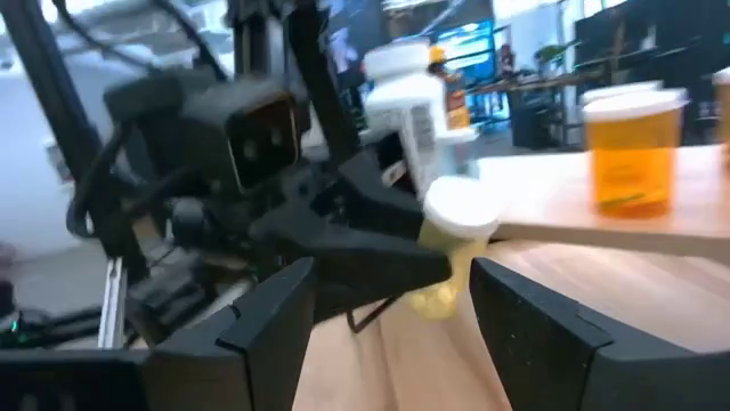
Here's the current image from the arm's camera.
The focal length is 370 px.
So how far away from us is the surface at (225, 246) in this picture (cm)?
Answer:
Roughly 21.5cm.
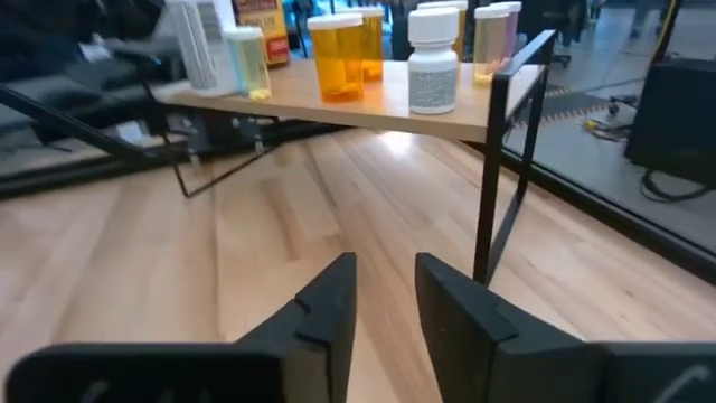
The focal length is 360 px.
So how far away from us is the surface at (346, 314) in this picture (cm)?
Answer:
Roughly 7.4cm.
